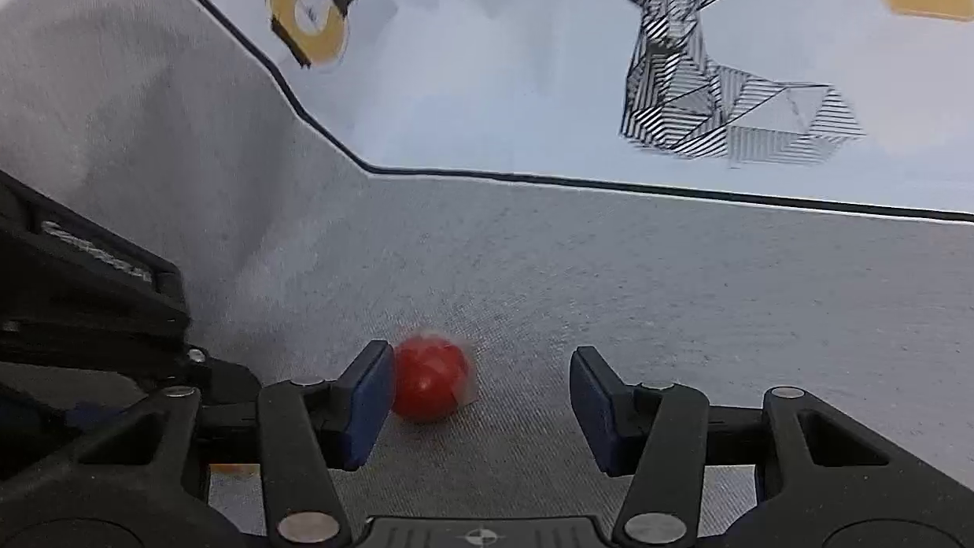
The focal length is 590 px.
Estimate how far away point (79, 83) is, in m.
0.200
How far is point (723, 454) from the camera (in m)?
0.084
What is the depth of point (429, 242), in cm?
27.1
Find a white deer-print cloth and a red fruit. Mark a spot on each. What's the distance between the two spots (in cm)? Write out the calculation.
White deer-print cloth: at (710, 6), depth ≈ 29.4 cm
Red fruit: at (432, 375), depth ≈ 19.3 cm
Gap across the image ≈ 22.2 cm
Depth gap = 29.4 - 19.3 = 10.1 cm
Straight-line distance = √(gap across the image² + depth gap²) = √(22.2² + 10.1²) = 24.4 cm
